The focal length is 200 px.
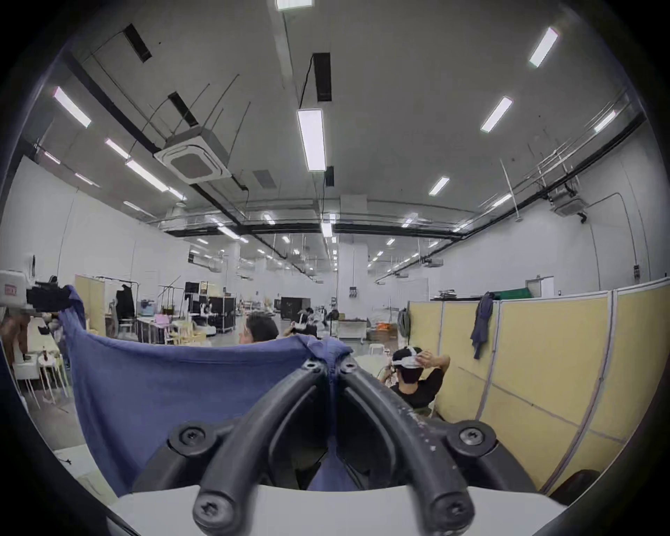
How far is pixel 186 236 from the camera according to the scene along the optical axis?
249.71 inches

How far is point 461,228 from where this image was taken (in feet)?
22.691

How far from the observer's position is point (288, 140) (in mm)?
4295

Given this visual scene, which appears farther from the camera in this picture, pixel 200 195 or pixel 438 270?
pixel 438 270

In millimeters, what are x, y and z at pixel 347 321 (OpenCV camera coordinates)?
(383, 1653, 6062)

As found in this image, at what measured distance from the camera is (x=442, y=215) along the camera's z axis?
24.333ft

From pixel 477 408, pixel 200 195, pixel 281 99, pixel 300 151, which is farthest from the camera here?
pixel 200 195

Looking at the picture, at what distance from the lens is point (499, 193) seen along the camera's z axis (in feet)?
18.066

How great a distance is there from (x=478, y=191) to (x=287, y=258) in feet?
27.231

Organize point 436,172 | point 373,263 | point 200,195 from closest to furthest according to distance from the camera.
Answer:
point 436,172, point 200,195, point 373,263

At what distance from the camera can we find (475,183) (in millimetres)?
5358

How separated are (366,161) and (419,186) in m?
2.276

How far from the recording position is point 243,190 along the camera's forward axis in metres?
6.492

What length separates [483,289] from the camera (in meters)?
6.760

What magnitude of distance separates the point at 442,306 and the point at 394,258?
261.59 inches

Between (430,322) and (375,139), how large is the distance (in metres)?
4.442

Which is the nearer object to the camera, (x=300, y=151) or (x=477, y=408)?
(x=477, y=408)

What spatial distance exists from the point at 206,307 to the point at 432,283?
383.64 inches

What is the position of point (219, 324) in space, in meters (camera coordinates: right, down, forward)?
(-3.842, 1.851, 5.687)

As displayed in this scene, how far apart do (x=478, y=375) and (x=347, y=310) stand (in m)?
5.206

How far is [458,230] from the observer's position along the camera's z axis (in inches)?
275.37

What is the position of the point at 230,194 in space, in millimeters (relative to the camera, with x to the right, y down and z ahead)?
(-4066, -2873, 6666)
